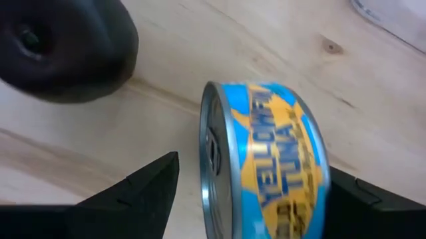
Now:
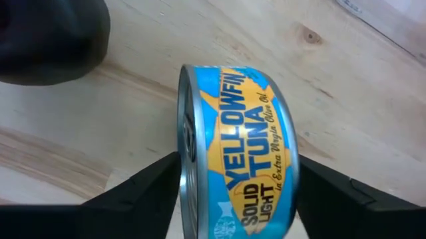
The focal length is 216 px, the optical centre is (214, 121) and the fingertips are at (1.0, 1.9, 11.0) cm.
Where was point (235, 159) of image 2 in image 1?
[267, 177]
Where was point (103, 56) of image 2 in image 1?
[131, 73]
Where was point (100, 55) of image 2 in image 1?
[128, 72]
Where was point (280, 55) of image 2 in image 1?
[300, 66]
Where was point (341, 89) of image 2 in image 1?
[363, 99]
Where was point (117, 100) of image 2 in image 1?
[142, 114]
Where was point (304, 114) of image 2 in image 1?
[326, 125]
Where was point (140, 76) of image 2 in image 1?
[164, 90]
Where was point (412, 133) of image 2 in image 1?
out of view
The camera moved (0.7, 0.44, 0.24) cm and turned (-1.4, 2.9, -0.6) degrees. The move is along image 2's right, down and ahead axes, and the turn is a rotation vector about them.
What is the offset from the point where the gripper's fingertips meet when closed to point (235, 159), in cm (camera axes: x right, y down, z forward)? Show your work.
Same point in image 1: (267, 177)
Lens distortion: small
With the camera's turn undone = (267, 177) rotated by (1.4, -2.9, 0.6) degrees = (255, 171)
Parallax in x = 255 - 235 = 20 px
Pixels from centre = 255 - 214 = 41 px
Depth = (focal length × move right - pixels from centre × move ahead) / parallax = (216 × 0.7 - 41 × 0.24) / 20 = (151.2 - 9.84) / 20 = 141.36 / 20 = 7.1 cm
Right of the camera = (x - centre x) × depth / focal length = (235 - 214) × 7.1 / 216 = 0.7 cm
Down from the camera = (y - centre y) × depth / focal length = (159 - 121) × 7.1 / 216 = 1.2 cm
From the fingertips = (right, down, depth) - fingertips = (0.7, 1.2, 7.1) - (1.0, 1.9, 11.0) = (-0.3, -0.7, -3.9) cm
Is that point where the fingertips would close? no
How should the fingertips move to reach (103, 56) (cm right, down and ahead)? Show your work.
Same point in image 1: (131, 73)
Lens distortion: small
With the camera's turn undone = (131, 73) rotated by (1.4, -2.9, 0.6) degrees = (118, 65)
Parallax in x = 118 - 103 = 15 px
Pixels from centre = 118 - 214 = -96 px
Depth = (focal length × move right - pixels from centre × move ahead) / parallax = (216 × 0.7 - (-96) × 0.24) / 15 = (151.2 - (-23.04)) / 15 = 174.24 / 15 = 11.6 cm
Right of the camera = (x - centre x) × depth / focal length = (103 - 214) × 11.6 / 216 = -6.0 cm
Down from the camera = (y - centre y) × depth / focal length = (56 - 121) × 11.6 / 216 = -3.5 cm
From the fingertips = (right, down, depth) - fingertips = (-6.0, -3.5, 11.6) - (1.0, 1.9, 11.0) = (-7.0, -5.4, 0.6) cm
Is that point where the fingertips would close? no
